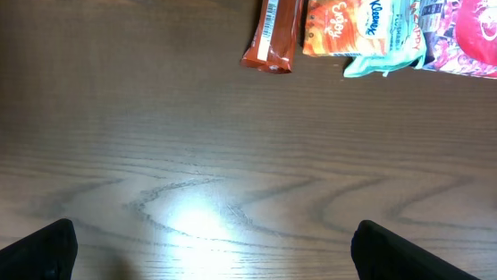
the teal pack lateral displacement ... Right by 0.18m
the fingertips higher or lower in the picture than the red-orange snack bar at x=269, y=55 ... Lower
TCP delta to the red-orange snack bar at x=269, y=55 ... Right by 0.05m, up by 0.02m, forward by 0.22m
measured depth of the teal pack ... 0.27m
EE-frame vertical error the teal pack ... Up by 0.03m
